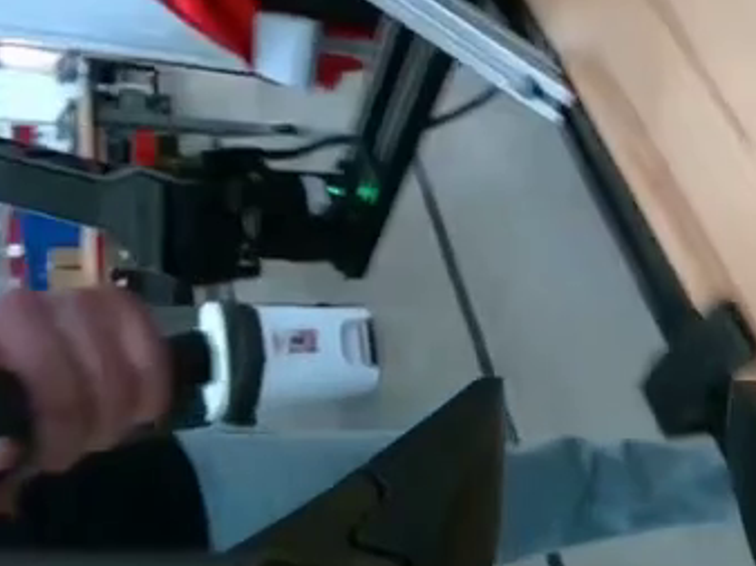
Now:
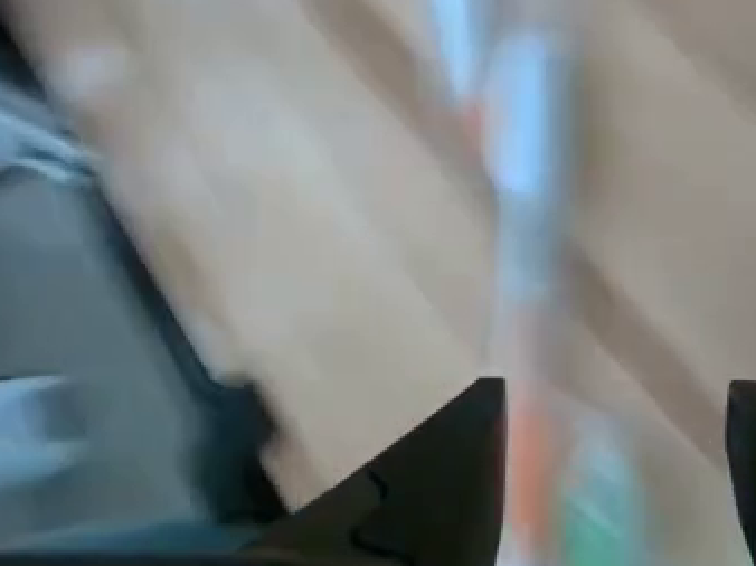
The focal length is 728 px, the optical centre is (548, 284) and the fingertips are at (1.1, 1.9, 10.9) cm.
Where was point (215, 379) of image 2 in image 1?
[694, 306]
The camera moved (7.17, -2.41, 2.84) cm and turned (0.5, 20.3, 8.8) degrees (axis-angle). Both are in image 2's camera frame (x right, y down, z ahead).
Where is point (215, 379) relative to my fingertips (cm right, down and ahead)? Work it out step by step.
Same point in image 1: (694, 306)
Lens distortion: small
With the camera's turn undone = (694, 306) rotated by (-0.5, -20.3, -8.8) degrees = (436, 310)
Shift in x = 436 - 215 = 221 px
Pixels from centre = 436 - 548 = -112 px
Depth = (focal length * move right - pixels from centre * move ahead) / shift = (728 * 7.17 - (-112) * 2.84) / 221 = (5219.76 - (-318.08)) / 221 = 5537.84 / 221 = 25.1 cm
Right of the camera = (x - centre x) * depth / focal length = (215 - 548) * 25.1 / 728 = -11.5 cm
Down from the camera = (y - centre y) * depth / focal length = (379 - 284) * 25.1 / 728 = 3.3 cm
From the fingertips = (right, down, depth) - fingertips = (-11.5, 3.3, 25.1) - (1.1, 1.9, 10.9) = (-12.6, 1.4, 14.2) cm
Between the fingers? no
